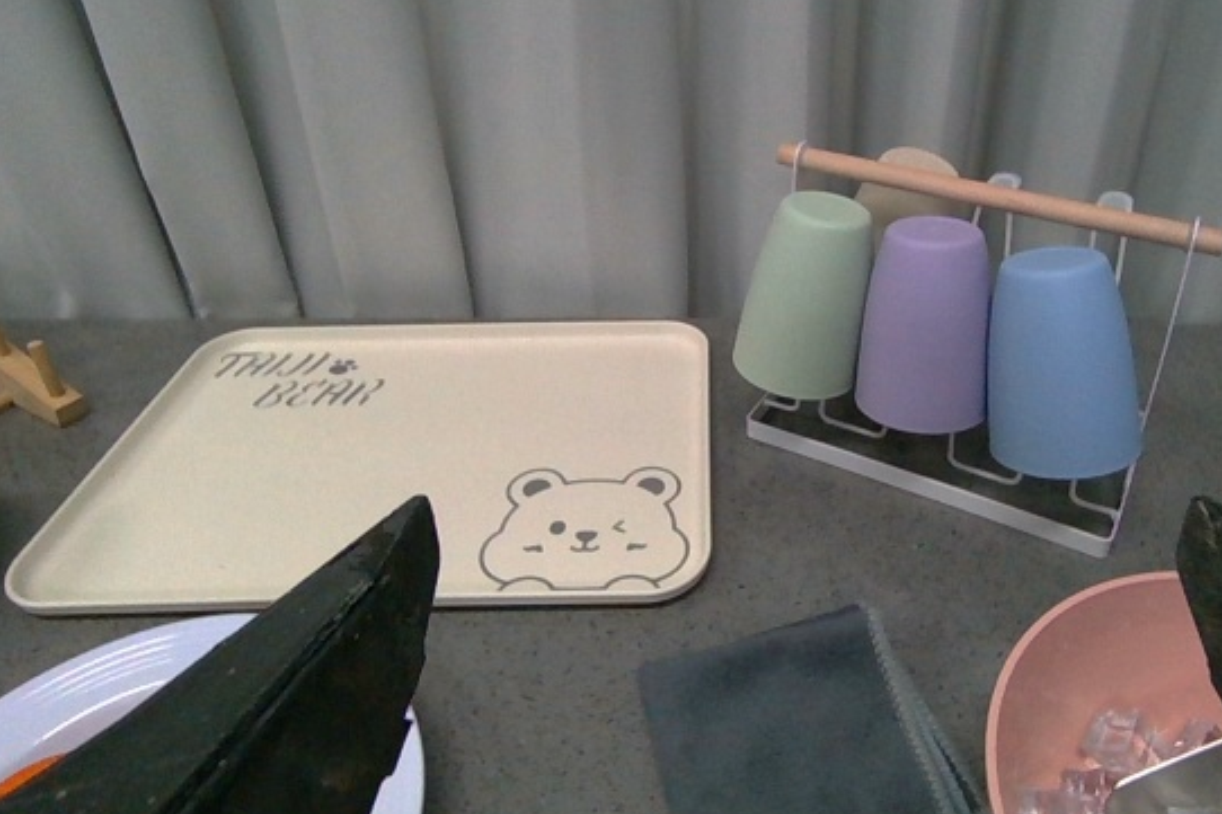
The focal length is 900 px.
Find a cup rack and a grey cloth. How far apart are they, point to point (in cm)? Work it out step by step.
Cup rack: pixel (950, 470), depth ≈ 55.2 cm
Grey cloth: pixel (794, 733), depth ≈ 39.7 cm
Offset in the image plane ≈ 14.2 cm
Depth offset = 55.2 − 39.7 = 15.5 cm
Straight-line distance = √(offset in the image plane² + depth offset²) = √(14.2² + 15.5²) = 21.0 cm
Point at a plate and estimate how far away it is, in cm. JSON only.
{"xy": [82, 695], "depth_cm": 39.9}
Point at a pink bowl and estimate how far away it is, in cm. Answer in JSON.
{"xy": [1060, 661], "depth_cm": 35.0}
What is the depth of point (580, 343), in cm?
70.3
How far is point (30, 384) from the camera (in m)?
0.617
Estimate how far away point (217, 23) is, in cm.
61.6
